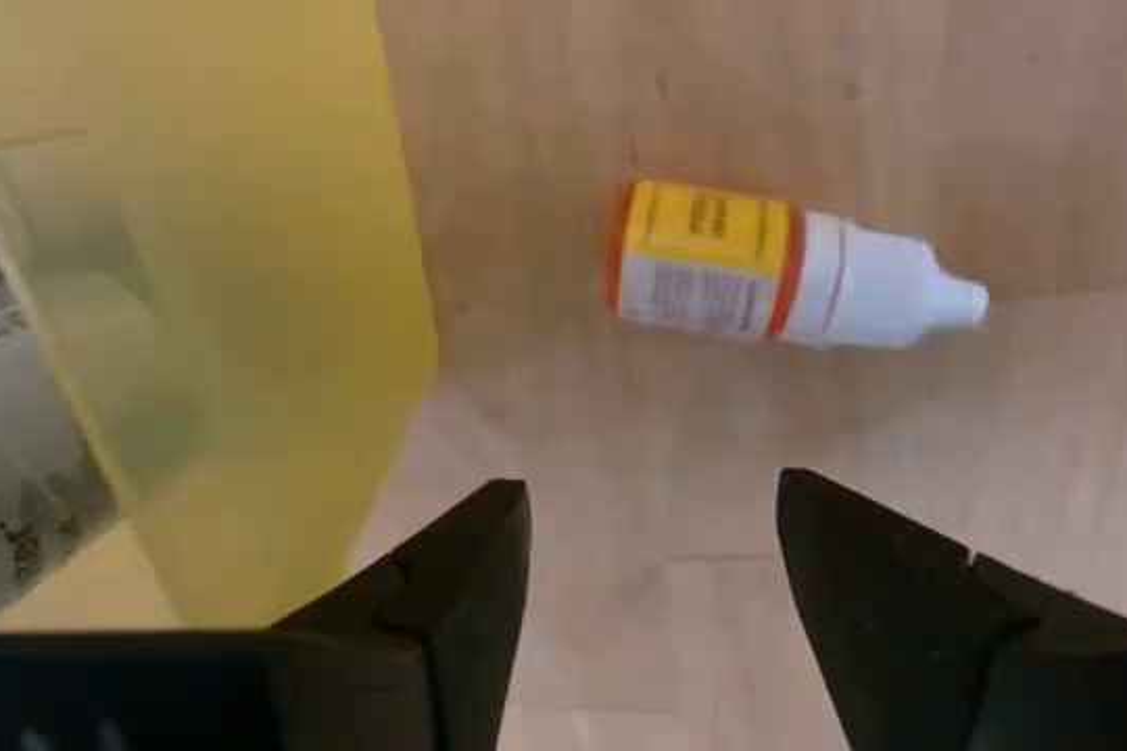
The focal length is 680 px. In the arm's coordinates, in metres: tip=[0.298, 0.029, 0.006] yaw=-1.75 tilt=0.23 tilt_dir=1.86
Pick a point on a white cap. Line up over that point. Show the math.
White cap: pixel (877, 295)
Where the gripper would land: (663, 463)
Offset right in the image ≈ 0.027 m
Offset up in the image ≈ 0.035 m
Image right, in the arm's axes = (cos(yaw), sin(yaw)) = (cos(-1.75), sin(-1.75)) = (-0.178, -0.984)
Image up, in the arm's axes = (-sin(yaw), cos(yaw)) = (0.984, -0.178)
Move = offset right * image right + offset up * image up = 0.027 * (-0.178, -0.984) + 0.035 * (0.984, -0.178) = (0.030, -0.033) m
New position = tip + move = (0.298, 0.029) + (0.030, -0.033) = (0.328, -0.004) m
Length of the move = sqrt(0.030^2 + (-0.033)^2) = 0.045 m
Lined up before the move (within 0.02 m)? 0.045 >= 0.02, so no
